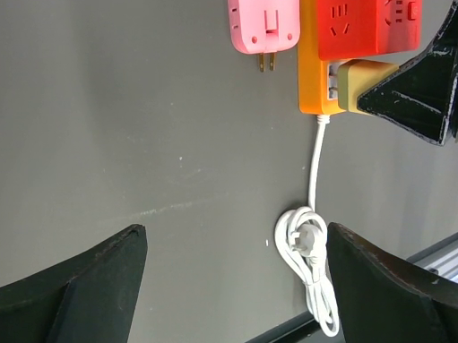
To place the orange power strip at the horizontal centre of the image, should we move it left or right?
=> left
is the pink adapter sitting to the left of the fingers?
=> no
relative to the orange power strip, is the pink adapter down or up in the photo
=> up
